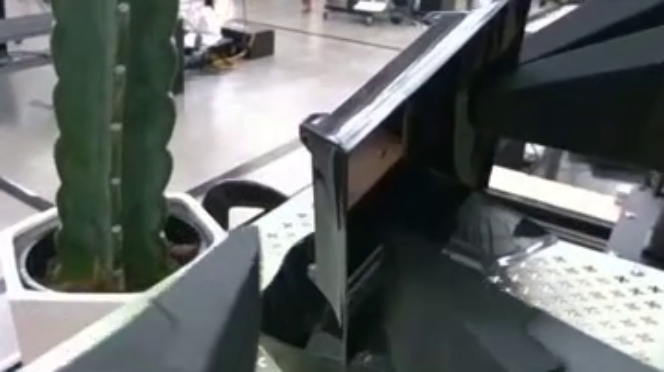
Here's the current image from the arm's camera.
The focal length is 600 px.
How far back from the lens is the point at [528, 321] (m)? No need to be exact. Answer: Close to 0.07 meters.
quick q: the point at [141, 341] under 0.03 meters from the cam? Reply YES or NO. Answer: NO
